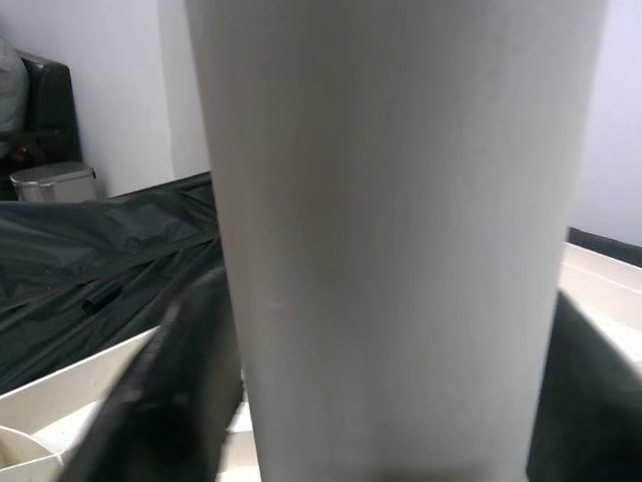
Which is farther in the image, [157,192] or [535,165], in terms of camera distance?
[157,192]

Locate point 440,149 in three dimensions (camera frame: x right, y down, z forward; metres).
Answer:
(0.014, -0.011, 0.048)

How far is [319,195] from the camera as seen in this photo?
0.052 meters

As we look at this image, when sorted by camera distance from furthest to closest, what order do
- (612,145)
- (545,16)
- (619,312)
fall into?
(612,145), (619,312), (545,16)

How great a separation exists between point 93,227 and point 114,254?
0.057 m

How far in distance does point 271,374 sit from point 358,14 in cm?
5.0

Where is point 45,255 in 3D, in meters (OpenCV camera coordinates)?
(-0.240, 0.016, 0.349)

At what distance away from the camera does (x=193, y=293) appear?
0.075 meters

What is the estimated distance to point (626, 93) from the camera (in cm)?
42.5

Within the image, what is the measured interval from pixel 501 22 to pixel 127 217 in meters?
0.432

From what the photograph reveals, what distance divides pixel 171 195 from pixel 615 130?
0.506 meters

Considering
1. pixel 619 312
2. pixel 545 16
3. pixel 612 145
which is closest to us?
pixel 545 16

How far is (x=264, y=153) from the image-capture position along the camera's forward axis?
0.173 feet

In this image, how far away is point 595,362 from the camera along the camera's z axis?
63 mm

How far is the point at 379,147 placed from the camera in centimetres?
4.8

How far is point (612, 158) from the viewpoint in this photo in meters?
0.453

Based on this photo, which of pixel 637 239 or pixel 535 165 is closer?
pixel 535 165

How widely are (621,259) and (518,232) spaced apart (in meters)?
0.450

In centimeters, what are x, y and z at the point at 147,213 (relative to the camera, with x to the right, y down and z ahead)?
(-18.5, -2.6, 42.9)

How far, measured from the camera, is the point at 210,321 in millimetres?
70

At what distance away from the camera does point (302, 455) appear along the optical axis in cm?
6.3

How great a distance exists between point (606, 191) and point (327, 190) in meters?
0.535

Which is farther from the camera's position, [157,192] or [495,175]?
[157,192]
